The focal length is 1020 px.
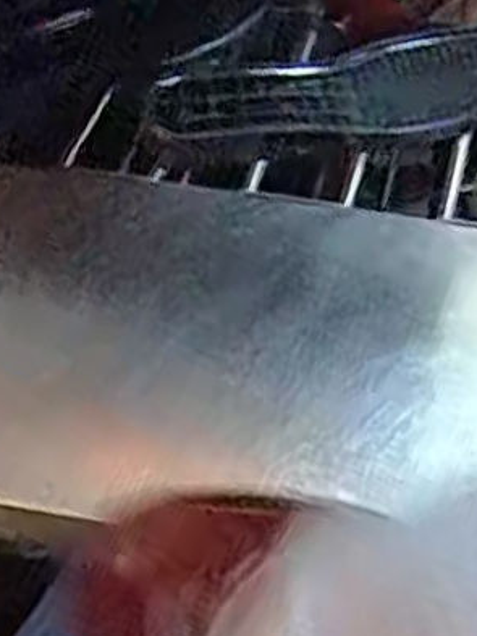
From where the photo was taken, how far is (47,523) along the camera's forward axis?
527mm

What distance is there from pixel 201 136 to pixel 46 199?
11.0 centimetres

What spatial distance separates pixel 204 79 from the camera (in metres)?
0.708

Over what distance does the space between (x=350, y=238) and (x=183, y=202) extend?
0.104 m

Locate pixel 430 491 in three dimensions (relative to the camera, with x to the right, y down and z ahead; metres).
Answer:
(0.094, 0.085, 0.504)

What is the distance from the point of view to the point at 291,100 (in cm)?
70.3

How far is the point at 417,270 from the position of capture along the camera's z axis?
0.579 m

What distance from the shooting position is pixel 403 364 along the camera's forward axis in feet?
1.775

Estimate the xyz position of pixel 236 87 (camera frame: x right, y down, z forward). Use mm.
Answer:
(-1, -162, 711)

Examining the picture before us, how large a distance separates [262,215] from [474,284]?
13.4cm

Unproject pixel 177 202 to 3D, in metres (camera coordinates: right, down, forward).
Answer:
(-0.037, -0.071, 0.626)

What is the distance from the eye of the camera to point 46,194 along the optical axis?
2.174 ft

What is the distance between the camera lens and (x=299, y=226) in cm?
60.4

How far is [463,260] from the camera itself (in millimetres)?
577

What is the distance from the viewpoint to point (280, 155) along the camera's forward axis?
0.690 meters

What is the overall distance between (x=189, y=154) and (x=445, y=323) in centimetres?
23.5
